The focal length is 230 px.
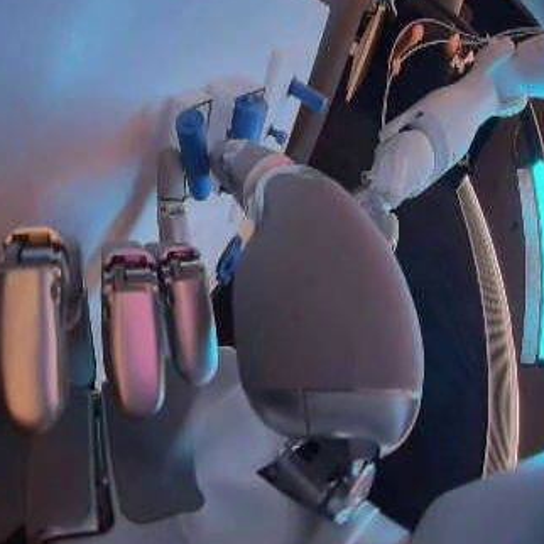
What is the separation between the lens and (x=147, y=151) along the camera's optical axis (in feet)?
0.337

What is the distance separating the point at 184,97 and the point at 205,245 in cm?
16.0

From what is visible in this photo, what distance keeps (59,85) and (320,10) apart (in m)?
0.300

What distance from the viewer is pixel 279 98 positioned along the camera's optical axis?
0.217 m

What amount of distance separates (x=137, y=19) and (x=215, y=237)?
0.221 m

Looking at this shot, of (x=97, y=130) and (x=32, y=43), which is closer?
(x=32, y=43)

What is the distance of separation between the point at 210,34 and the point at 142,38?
0.047 meters

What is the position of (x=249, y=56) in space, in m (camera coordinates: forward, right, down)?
(0.137, -0.011, -0.127)

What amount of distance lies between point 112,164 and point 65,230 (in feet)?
0.116

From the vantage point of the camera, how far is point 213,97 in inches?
4.40

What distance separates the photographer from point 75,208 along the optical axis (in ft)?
0.252

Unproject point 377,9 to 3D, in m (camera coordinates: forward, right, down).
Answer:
(1.020, 0.796, -1.282)

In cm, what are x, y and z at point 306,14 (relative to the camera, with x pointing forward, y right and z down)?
(18.1, 5.2, -21.5)

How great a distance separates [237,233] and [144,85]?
288mm

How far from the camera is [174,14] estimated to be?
2.70 inches

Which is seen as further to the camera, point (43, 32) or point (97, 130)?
point (97, 130)

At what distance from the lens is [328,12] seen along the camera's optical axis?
23.3 centimetres

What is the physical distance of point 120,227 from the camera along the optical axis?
0.112 meters

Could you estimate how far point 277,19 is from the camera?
0.143 meters

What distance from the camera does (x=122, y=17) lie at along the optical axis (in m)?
0.050
